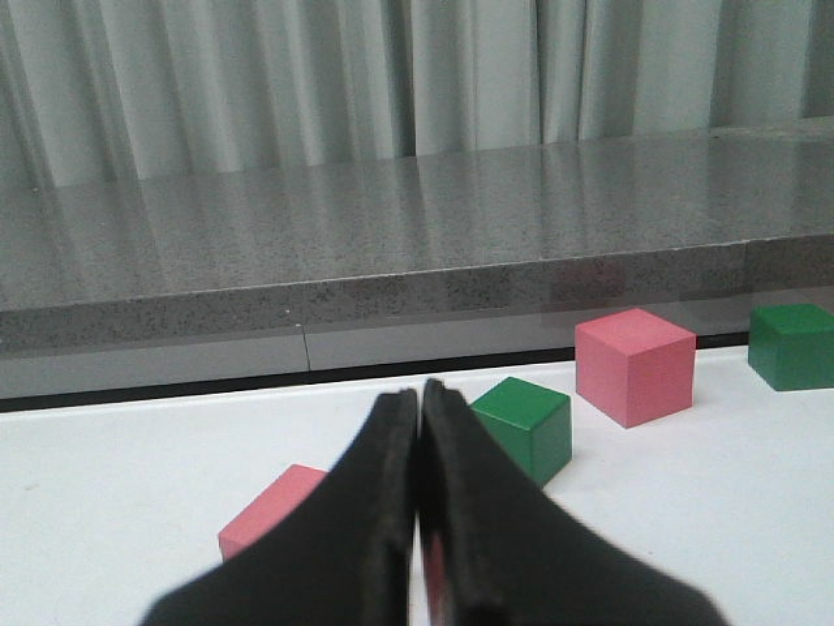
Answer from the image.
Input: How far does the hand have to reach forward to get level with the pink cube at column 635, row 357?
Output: Roughly 29.8 cm ahead of the tips.
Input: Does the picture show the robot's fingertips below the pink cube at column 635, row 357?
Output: Yes.
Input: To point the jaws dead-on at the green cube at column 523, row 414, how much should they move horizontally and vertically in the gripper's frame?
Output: Move the gripper 6.9 cm to the right and 14.3 cm down.
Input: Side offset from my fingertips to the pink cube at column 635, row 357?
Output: Roughly 15.4 cm to the right.
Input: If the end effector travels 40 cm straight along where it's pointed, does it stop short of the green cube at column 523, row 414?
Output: no
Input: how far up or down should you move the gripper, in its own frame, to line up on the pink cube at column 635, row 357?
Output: The up/down offset of the pink cube at column 635, row 357 from the tool axis, in gripper coordinates, is 12.9 cm down.
